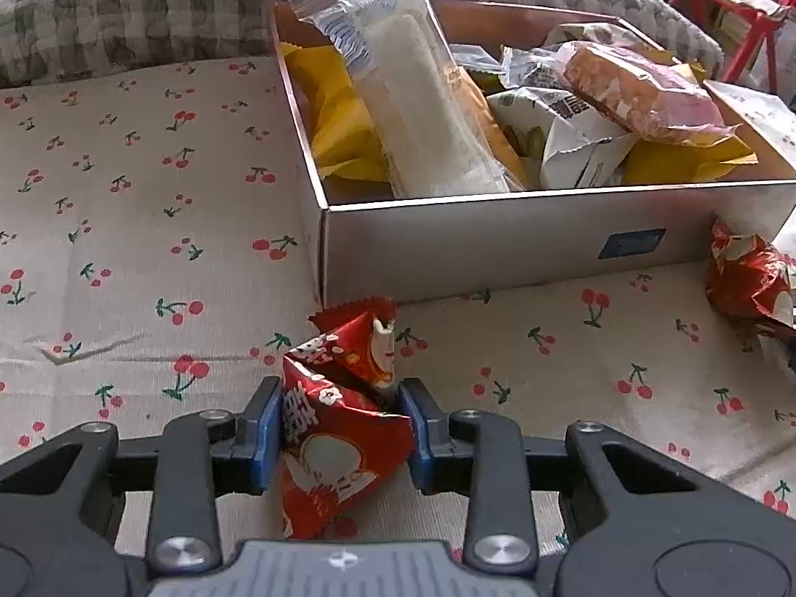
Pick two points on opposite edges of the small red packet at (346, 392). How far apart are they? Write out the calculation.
True size ≈ 5.6 cm
Edge pixels: (346, 305), (346, 503)
Size in the image = 503 − 305 = 198 px
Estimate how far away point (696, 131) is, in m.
0.18
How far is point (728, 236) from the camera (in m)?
0.19
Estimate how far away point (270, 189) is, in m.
0.24
